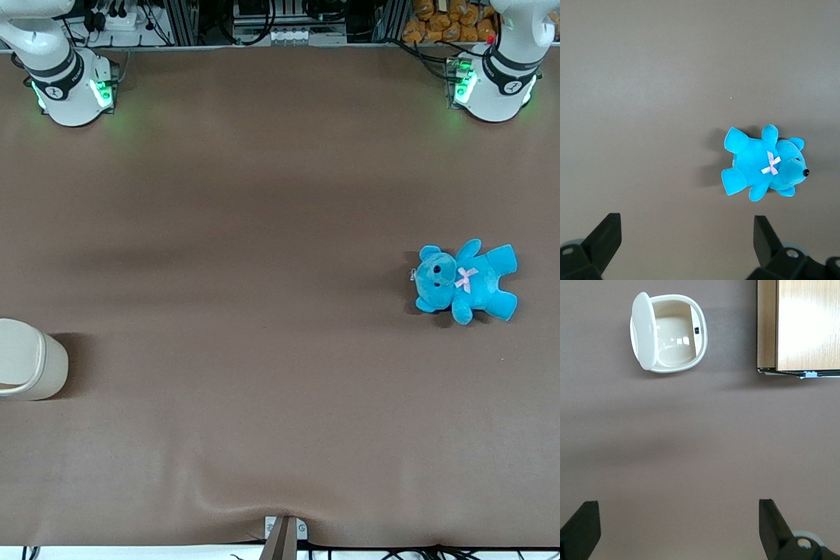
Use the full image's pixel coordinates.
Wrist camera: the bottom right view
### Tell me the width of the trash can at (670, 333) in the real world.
Approx. 0.135 meters

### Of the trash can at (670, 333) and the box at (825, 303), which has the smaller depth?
The box

